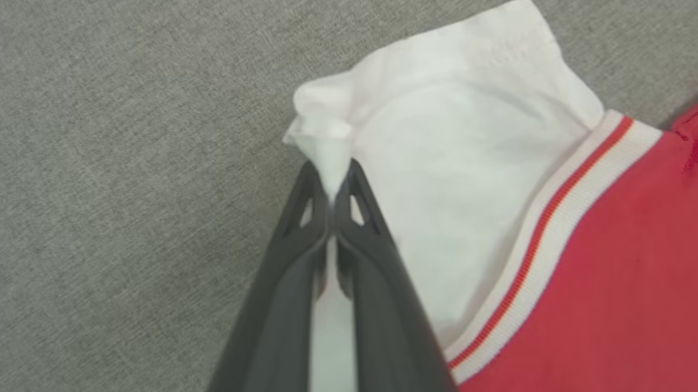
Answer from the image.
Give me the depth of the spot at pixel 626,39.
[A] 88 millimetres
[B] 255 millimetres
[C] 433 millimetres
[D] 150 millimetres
D
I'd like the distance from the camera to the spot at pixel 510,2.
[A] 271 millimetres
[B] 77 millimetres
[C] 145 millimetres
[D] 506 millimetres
C
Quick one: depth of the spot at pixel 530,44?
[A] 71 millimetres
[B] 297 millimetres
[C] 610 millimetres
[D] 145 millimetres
D
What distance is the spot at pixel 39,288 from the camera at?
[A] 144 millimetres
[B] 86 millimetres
A
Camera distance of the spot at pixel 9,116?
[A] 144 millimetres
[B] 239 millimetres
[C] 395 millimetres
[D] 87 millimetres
A
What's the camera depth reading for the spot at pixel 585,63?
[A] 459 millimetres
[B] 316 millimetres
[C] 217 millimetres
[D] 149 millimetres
D
